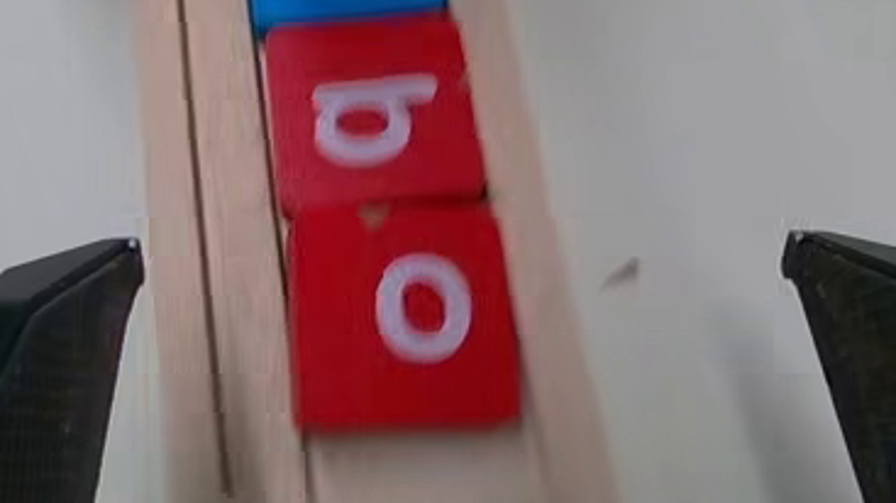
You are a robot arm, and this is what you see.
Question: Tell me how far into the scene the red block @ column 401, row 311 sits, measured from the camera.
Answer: 0.121 m

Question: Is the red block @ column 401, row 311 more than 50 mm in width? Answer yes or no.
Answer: no

